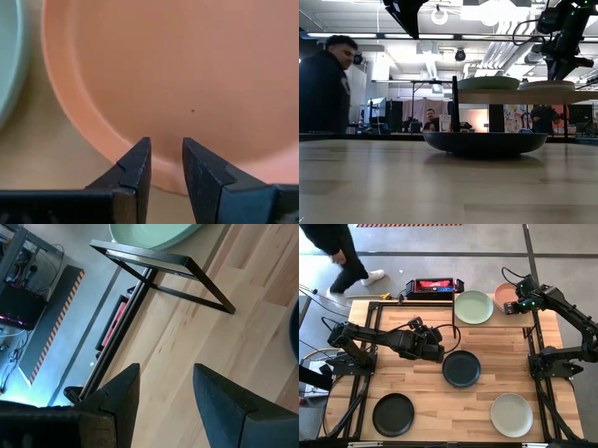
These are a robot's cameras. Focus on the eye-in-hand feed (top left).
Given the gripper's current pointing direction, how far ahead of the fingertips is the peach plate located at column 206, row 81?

About 32 millimeters along the axis.

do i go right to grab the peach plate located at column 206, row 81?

yes

